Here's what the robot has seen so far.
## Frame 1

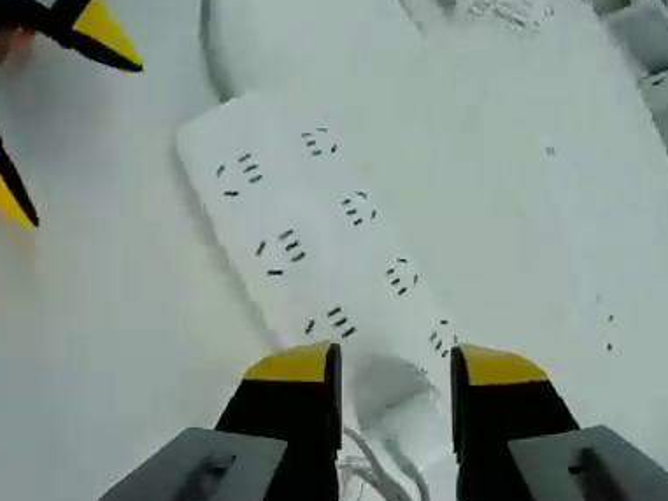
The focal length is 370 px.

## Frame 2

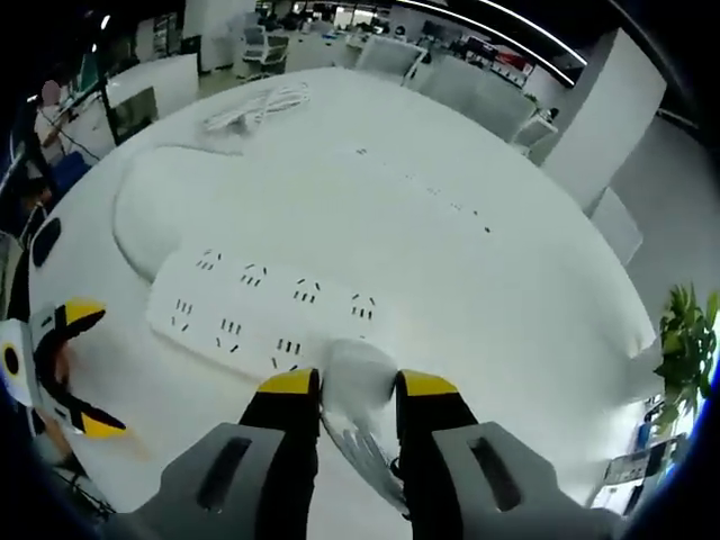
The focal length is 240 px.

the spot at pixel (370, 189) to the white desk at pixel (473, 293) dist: 18.4 cm
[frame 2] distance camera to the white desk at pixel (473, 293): 25.6 cm
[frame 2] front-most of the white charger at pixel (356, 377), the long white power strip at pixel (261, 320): the white charger
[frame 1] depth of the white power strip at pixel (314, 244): 19.3 cm
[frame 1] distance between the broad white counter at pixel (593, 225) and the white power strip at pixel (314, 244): 34.8 cm
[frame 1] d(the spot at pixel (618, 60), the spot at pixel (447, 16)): 61.6 cm
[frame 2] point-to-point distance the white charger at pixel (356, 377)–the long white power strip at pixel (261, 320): 8.7 cm
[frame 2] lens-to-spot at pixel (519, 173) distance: 51.1 cm
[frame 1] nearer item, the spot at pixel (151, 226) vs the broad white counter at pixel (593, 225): the spot at pixel (151, 226)
